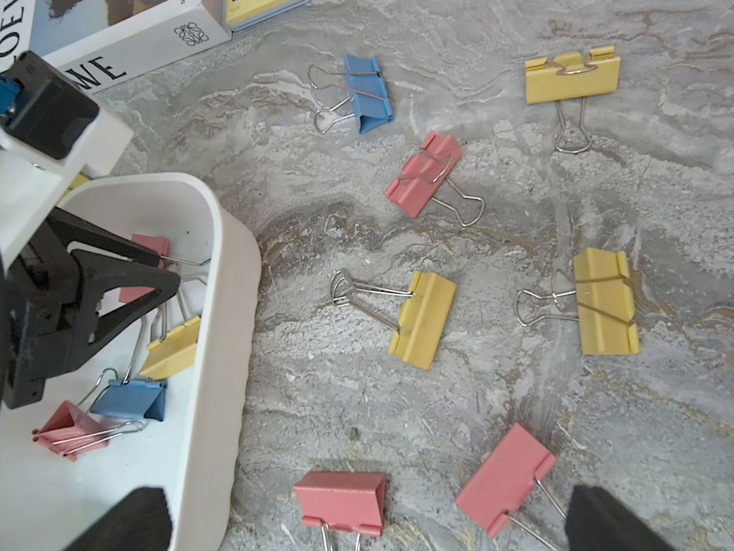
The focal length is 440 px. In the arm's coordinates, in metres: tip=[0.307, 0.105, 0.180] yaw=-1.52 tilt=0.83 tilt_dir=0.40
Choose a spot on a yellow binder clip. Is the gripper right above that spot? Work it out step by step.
Yellow binder clip: pixel (428, 298)
Spot straight below the gripper: (479, 445)
Offset right in the picture ≈ -0.020 m
Offset up in the picture ≈ 0.075 m
Picture right, in the arm's axes = (cos(yaw), sin(yaw)) = (cos(-1.52), sin(-1.52)) = (0.051, -0.999)
Picture up, in the arm's axes = (-sin(yaw), cos(yaw)) = (0.999, 0.051)
Move = offset right × picture right + offset up × picture up = -0.020 × (0.051, -0.999) + 0.075 × (0.999, 0.051) = (0.074, 0.024) m
Target = tip + move = (0.307, 0.105) + (0.074, 0.024) = (0.381, 0.129) m
Distance to move = √(0.074² + 0.024²) = 0.078 m
Lined up (within 0.02 m)? 0.078 ≥ 0.02, so no
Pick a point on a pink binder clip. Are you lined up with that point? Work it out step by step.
Pink binder clip: pixel (424, 172)
Spot straight below the gripper: (479, 445)
Offset right in the picture ≈ -0.020 m
Offset up in the picture ≈ 0.148 m
Picture right, in the arm's axes = (cos(yaw), sin(yaw)) = (cos(-1.52), sin(-1.52)) = (0.051, -0.999)
Picture up, in the arm's axes = (-sin(yaw), cos(yaw)) = (0.999, 0.051)
Move = offset right × picture right + offset up × picture up = -0.020 × (0.051, -0.999) + 0.148 × (0.999, 0.051) = (0.147, 0.028) m
Target = tip + move = (0.307, 0.105) + (0.147, 0.028) = (0.454, 0.133) m
Distance to move = √(0.147² + 0.028²) = 0.150 m
Lined up (within 0.02 m)? 0.150 ≥ 0.02, so no
